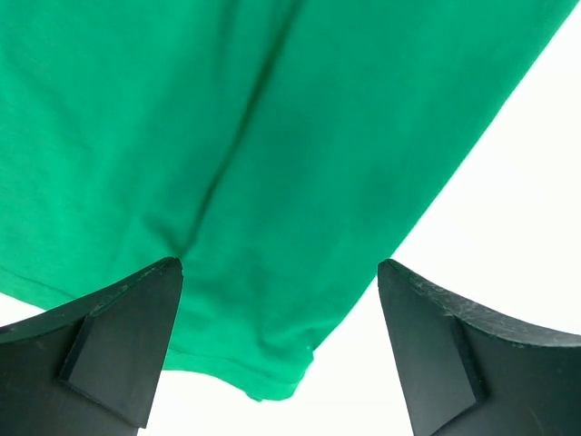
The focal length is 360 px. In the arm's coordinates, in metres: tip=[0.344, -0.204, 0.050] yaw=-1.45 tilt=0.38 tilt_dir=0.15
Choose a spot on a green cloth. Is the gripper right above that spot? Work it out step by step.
Green cloth: at (267, 143)
Spot straight below the gripper: (281, 226)
Offset right in the image ≈ -0.005 m
Offset up in the image ≈ 0.041 m
Image right, in the arm's axes = (cos(yaw), sin(yaw)) = (cos(-1.45), sin(-1.45)) = (0.121, -0.993)
Image up, in the arm's axes = (-sin(yaw), cos(yaw)) = (0.993, 0.121)
Move = offset right × image right + offset up × image up = -0.005 × (0.121, -0.993) + 0.041 × (0.993, 0.121) = (0.040, 0.010) m
Target = tip + move = (0.344, -0.204) + (0.040, 0.010) = (0.384, -0.194) m
Length of the move = √(0.040² + 0.010²) = 0.041 m
Lined up (within 0.02 m)? 0.041 ≥ 0.02, so no
